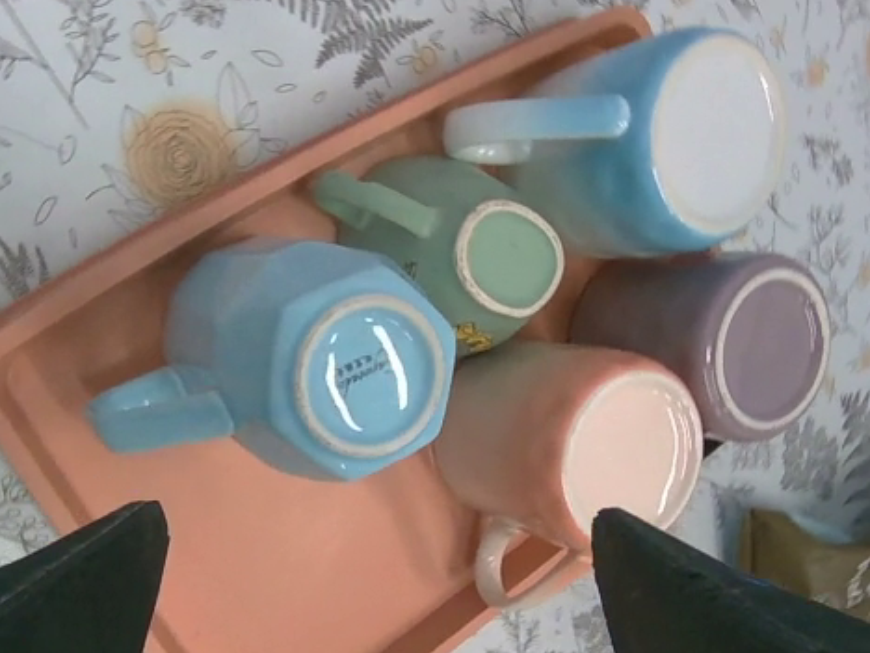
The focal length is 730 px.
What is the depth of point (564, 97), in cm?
27.4
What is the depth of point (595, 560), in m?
0.148
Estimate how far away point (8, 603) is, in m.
0.092
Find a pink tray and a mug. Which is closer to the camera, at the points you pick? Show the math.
Pink tray: pixel (313, 596), depth ≈ 34.0 cm
Mug: pixel (309, 354), depth ≈ 19.8 cm
Depths: 19.8 < 34.0
Closer to the camera: mug
